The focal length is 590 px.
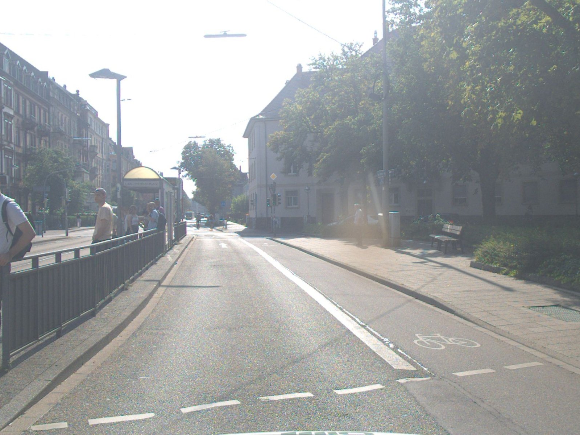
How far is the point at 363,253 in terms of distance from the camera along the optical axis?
2039 centimetres

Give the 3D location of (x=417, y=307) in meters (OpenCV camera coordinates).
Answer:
(2.19, 1.46, 9.99)

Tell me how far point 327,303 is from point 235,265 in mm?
7344

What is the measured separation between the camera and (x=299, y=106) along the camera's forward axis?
47.2 metres

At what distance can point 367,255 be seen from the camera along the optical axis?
767 inches

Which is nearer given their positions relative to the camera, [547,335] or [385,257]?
[547,335]

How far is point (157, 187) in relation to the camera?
20.4 m

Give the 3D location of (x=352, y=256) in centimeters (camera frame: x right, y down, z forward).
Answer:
(212, 125, 1977)

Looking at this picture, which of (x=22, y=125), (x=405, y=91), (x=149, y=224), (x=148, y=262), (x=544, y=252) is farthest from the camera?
(x=22, y=125)

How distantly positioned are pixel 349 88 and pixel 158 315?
31047 millimetres

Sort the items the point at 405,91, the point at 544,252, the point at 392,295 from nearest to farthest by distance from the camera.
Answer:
the point at 392,295, the point at 544,252, the point at 405,91

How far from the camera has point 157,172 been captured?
2042cm

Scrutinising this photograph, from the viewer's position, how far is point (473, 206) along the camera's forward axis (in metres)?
48.3

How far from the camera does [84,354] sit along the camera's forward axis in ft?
20.1

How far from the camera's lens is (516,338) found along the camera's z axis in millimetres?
7603

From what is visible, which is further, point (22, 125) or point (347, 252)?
point (22, 125)

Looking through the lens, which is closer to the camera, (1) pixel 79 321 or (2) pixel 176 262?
(1) pixel 79 321

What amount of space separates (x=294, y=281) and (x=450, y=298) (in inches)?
167

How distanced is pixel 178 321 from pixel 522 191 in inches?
1646

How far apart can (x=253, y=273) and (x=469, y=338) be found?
26.9 feet

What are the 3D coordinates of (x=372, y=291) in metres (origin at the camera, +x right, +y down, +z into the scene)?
(1.66, 1.42, 11.80)

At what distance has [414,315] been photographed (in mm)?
9186

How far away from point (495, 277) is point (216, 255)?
11.8 m
